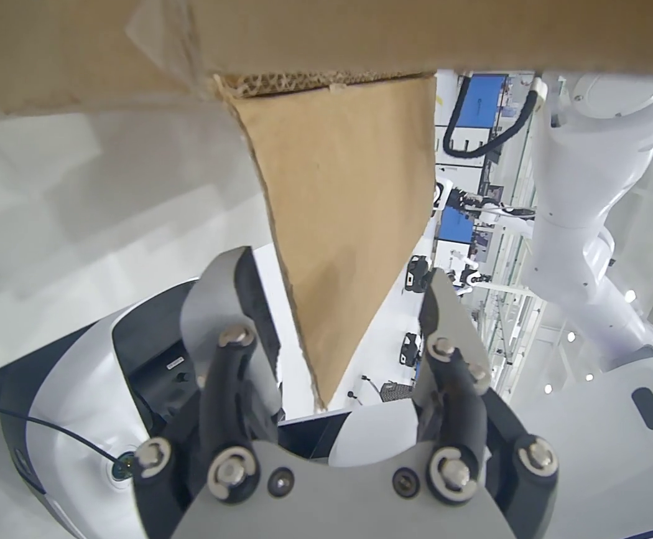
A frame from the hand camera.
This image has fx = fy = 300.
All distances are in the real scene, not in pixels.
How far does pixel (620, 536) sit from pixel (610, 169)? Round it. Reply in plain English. A string stretched from pixel (610, 169) to pixel (620, 536) would measure 38 centimeters.
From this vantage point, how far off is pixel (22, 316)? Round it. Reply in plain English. The distance from the camera to pixel (22, 316) comes out to 17 centimeters.
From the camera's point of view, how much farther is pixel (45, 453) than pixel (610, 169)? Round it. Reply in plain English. Along the optical axis, pixel (45, 453) is offset behind pixel (610, 169) by 18 centimeters.
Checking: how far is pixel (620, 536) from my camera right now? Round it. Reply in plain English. Measured from the camera, pixel (620, 536) is 25 centimeters away.
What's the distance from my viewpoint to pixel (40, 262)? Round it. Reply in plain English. The depth at pixel (40, 262) is 17 centimeters.
